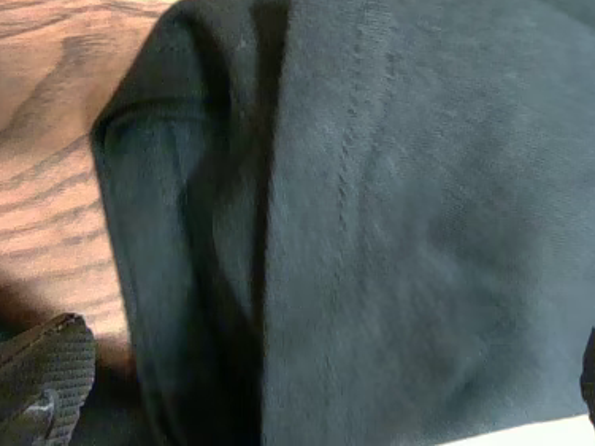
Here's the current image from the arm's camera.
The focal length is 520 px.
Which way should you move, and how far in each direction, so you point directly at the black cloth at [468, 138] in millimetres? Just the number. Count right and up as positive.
(+37, +13)
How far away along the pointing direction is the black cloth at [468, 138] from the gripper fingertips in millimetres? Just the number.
66
